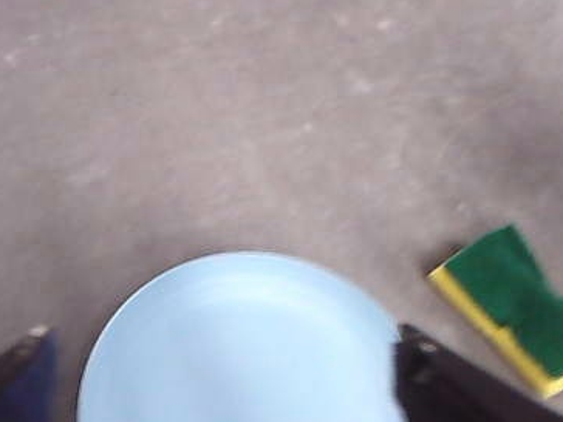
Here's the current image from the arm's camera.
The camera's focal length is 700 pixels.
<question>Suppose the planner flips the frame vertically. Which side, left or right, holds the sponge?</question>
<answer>right</answer>
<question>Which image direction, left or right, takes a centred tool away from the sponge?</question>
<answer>left</answer>
